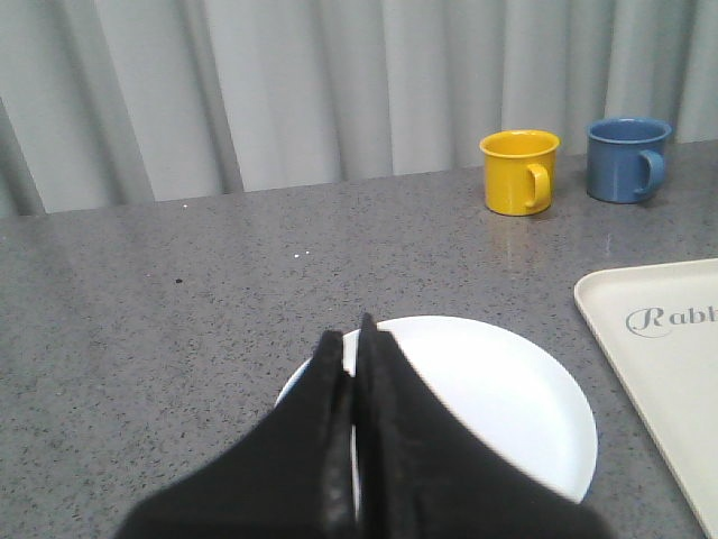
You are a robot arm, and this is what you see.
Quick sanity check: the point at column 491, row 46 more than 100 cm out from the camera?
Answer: no
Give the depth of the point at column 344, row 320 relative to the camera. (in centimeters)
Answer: 43.9 cm
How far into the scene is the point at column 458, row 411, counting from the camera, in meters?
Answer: 0.345 m
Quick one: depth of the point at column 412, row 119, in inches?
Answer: 26.0 in
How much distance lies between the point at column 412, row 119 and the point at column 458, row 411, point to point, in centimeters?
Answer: 40.6 cm
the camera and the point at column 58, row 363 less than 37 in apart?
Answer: yes
